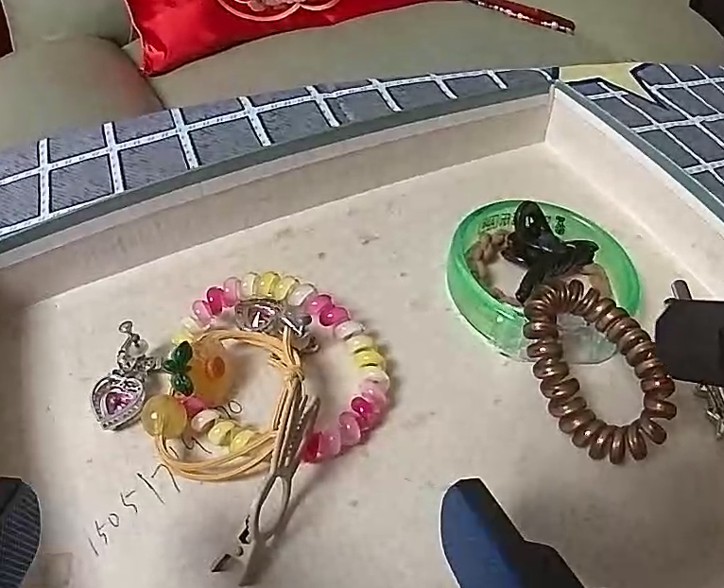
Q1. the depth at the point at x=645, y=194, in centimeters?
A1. 24.7

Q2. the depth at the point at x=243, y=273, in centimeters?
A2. 22.0

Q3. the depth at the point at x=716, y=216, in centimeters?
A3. 21.4

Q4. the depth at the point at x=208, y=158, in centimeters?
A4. 28.6

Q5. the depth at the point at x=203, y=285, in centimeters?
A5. 21.5

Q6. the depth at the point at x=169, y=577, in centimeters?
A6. 13.8

